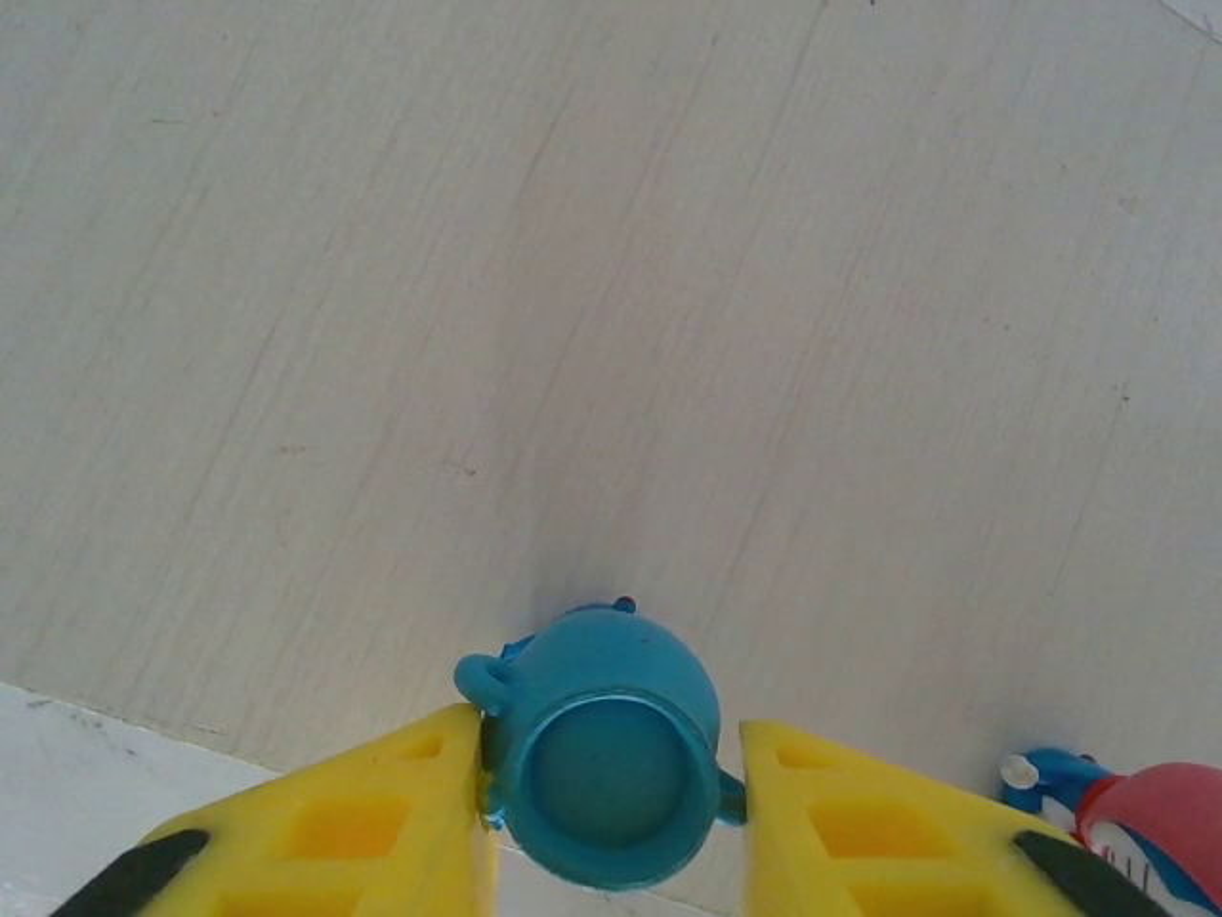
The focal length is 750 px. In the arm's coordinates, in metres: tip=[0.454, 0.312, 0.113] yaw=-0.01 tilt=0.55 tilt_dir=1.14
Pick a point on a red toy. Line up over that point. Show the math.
Red toy: at (1156, 812)
Going straight down, the gripper lands at: (615, 754)
Offset right in the picture: about 0.085 m
Offset up in the picture: about -0.015 m
Picture right, in the arm's axes = (cos(yaw), sin(yaw)) = (cos(-0.01), sin(-0.01)) = (1.000, -0.010)
Picture up, in the arm's axes = (-sin(yaw), cos(yaw)) = (0.010, 1.000)
Move = offset right * picture right + offset up * picture up = 0.085 * (1.000, -0.010) + (-0.015) * (0.010, 1.000) = (0.085, -0.016) m
Goal = tip + move = (0.454, 0.312) + (0.085, -0.016) = (0.539, 0.296) m
Distance to move = sqrt(0.085^2 + (-0.016)^2) = 0.086 m
Lined up to begin with (within 0.02 m)? 0.086 >= 0.02, so no
